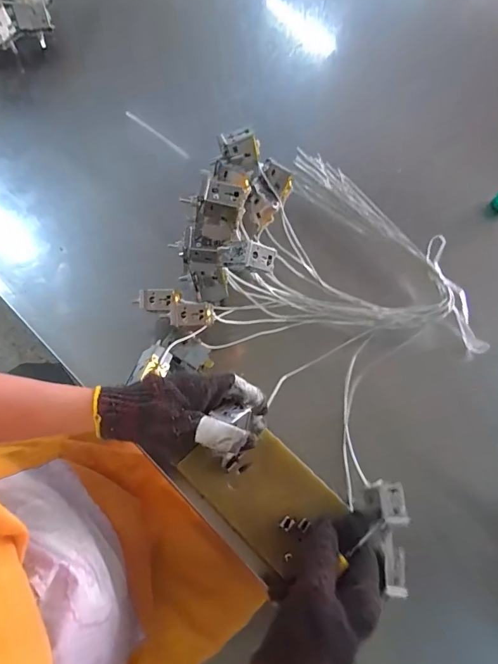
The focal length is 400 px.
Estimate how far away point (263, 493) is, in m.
0.412
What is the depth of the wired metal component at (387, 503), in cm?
37.5
